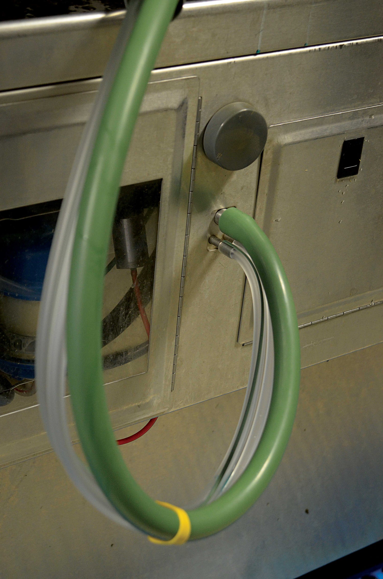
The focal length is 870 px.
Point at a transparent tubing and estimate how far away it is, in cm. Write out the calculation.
Position in the image: (254, 385)
Endpoints: (221, 494), (247, 253)
Size in pixels = √((247 − 221)² + (494 − 253)²) = 242 px
Physical size ≈ 22.3 cm
Depth = focal length × physical size ÷ size in pixels = 870 × 22.3 ÷ 242 = 80.2 cm
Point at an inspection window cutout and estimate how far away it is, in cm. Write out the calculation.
Position in the image: (130, 282)
Endpoints: (120, 379), (140, 183)
Size in pixels = √((140 − 120)² + (379 − 183)²) = 197 px
Physical size ≈ 18.0 cm
Depth = focal length × physical size ÷ size in pixels = 870 × 18.0 ÷ 197 = 79.5 cm
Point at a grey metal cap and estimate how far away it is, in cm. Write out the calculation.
Position in the image: (235, 136)
Endpoints: (218, 164), (251, 108)
Size in pixels = √((251 − 218)² + (164 − 108)²) = 65 px
Physical size ≈ 5.5 cm
Depth = focal length × physical size ÷ size in pixels = 870 × 5.5 ÷ 65 = 73.6 cm
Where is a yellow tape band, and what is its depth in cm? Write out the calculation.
Position in the image: (181, 528)
Endpoints: (171, 544), (181, 508)
Size in pixels = √((181 − 171)² + (544 − 508)²) = 37 px
Physical size ≈ 2.8 cm
Depth = focal length × physical size ÷ size in pixels = 870 × 2.8 ÷ 37 = 65.8 cm
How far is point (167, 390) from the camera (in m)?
0.885
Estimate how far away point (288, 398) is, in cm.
71.7
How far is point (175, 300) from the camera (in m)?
0.822
